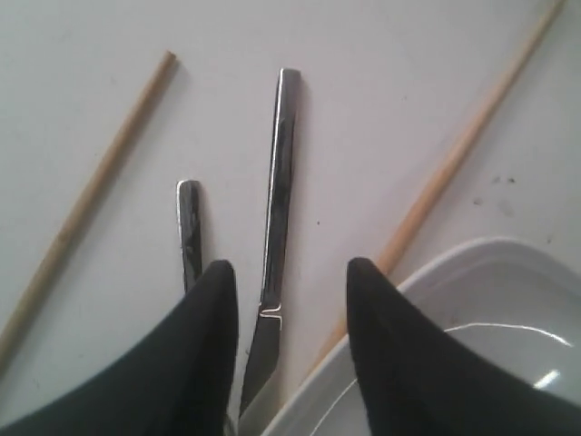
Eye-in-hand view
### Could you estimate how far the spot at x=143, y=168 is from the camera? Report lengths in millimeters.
206 millimeters

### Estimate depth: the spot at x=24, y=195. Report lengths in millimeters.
204 millimeters

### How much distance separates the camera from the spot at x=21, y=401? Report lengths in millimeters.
208 millimeters

